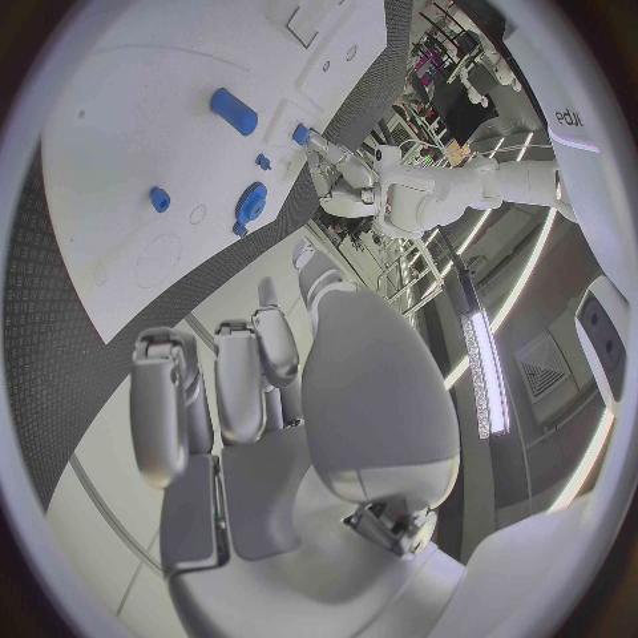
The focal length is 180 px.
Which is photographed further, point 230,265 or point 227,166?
point 230,265

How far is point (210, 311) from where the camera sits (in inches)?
42.07

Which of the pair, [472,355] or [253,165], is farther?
[472,355]

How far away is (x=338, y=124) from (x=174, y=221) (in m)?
0.363

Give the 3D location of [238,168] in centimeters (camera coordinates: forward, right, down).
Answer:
(17.9, -9.1, -14.7)

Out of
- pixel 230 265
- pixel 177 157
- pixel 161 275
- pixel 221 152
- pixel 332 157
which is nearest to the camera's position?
pixel 177 157

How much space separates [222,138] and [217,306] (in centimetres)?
112.4

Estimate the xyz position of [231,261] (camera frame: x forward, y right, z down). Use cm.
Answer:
(36.9, -18.1, -10.2)

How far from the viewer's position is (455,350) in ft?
5.659

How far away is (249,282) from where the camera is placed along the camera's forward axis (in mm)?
1267

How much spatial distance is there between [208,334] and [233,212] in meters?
0.965

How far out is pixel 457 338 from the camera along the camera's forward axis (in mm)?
1745

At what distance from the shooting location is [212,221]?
208 mm

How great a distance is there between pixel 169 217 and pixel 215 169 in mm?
63

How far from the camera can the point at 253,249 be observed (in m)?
0.445

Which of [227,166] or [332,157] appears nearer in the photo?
[227,166]

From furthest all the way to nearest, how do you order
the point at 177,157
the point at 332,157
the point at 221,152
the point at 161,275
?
the point at 332,157 > the point at 161,275 > the point at 221,152 > the point at 177,157

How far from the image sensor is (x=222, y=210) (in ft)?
0.702

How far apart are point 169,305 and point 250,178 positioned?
20.4 cm

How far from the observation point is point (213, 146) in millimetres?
124

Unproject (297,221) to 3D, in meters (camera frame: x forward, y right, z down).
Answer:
(0.659, -0.062, -0.302)

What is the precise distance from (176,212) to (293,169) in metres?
0.243

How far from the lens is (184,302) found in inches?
10.94
